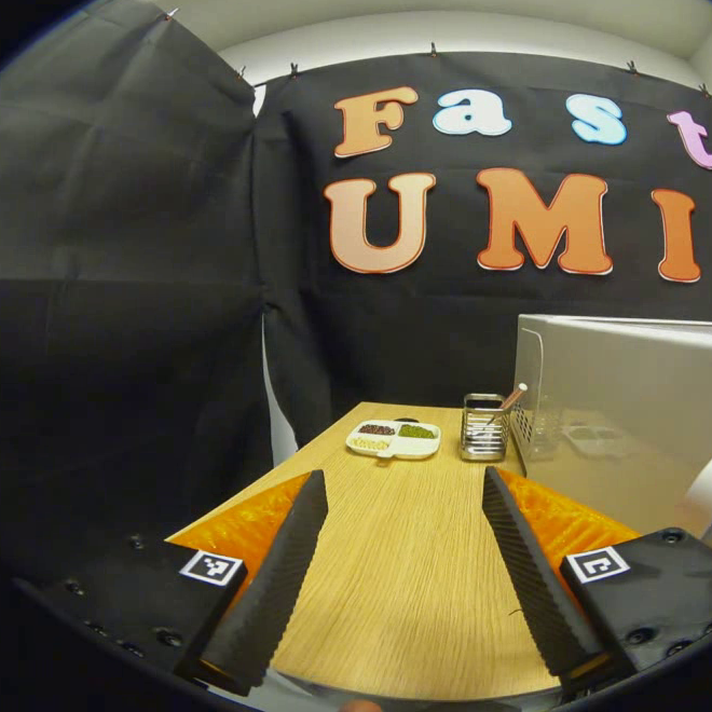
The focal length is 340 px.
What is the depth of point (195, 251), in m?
0.725
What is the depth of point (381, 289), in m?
0.945
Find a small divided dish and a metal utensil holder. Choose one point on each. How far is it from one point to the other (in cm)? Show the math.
Small divided dish: pixel (381, 438), depth ≈ 58.3 cm
Metal utensil holder: pixel (481, 416), depth ≈ 56.5 cm
Offset in the image plane ≈ 18.0 cm
Depth offset = 58.3 - 56.5 = 1.8 cm
Total distance = √(offset in the image plane² + depth offset²) = √(18.0² + 1.8²) = 18.1 cm
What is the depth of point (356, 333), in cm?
98.2
